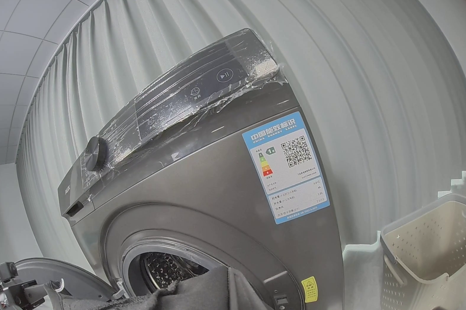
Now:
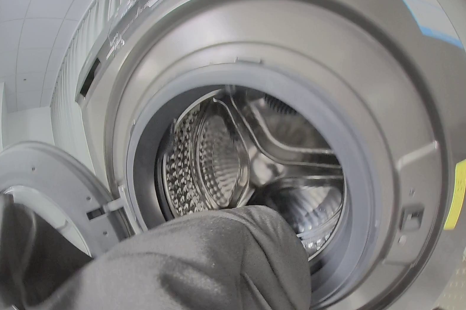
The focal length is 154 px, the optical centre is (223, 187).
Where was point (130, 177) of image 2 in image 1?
[127, 281]
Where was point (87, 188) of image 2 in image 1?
[97, 289]
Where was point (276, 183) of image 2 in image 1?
hidden
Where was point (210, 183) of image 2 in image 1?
hidden
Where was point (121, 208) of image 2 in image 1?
[122, 295]
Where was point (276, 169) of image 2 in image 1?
hidden
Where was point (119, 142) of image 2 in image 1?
[112, 259]
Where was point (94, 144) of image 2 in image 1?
[89, 253]
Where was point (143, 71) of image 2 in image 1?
[120, 227]
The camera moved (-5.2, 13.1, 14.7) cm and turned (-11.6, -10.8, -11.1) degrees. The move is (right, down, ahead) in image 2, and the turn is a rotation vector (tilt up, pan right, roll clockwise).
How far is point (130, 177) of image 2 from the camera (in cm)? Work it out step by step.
In image 1: (127, 281)
Lens distortion: too large to triangulate
Depth: about 22.0 cm
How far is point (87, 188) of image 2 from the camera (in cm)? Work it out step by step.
In image 1: (97, 289)
Lens distortion: too large to triangulate
Depth: about 21.2 cm
